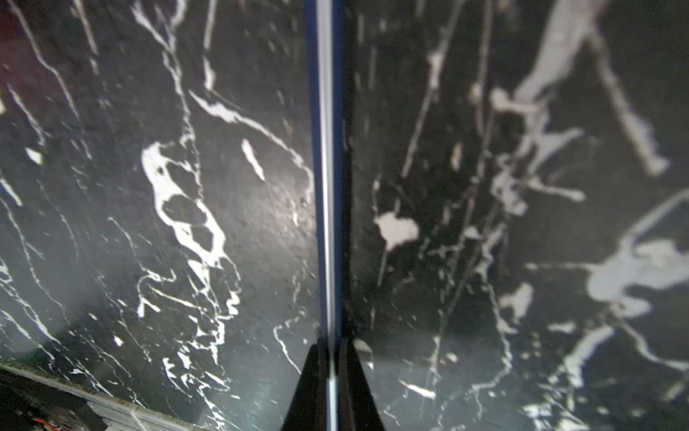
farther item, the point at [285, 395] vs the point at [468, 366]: point at [285, 395]
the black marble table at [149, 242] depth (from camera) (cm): 9.6
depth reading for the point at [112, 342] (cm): 15.1
